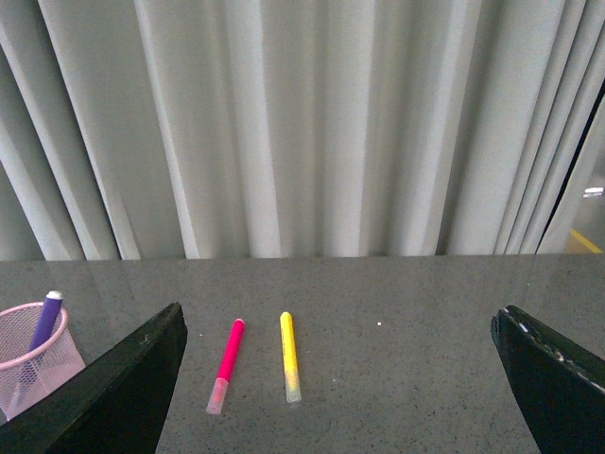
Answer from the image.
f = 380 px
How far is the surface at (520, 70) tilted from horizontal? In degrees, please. 85 deg.
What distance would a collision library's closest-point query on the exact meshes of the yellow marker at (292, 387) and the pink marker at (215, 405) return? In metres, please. 0.048 metres.
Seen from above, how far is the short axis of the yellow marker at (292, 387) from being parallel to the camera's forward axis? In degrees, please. 84 deg.
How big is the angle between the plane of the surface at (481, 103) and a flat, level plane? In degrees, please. 88 deg.
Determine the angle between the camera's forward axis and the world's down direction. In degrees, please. 63 deg.
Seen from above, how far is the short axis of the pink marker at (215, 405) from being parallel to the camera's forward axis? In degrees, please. 85 deg.
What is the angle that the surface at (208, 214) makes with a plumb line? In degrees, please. 4 deg.
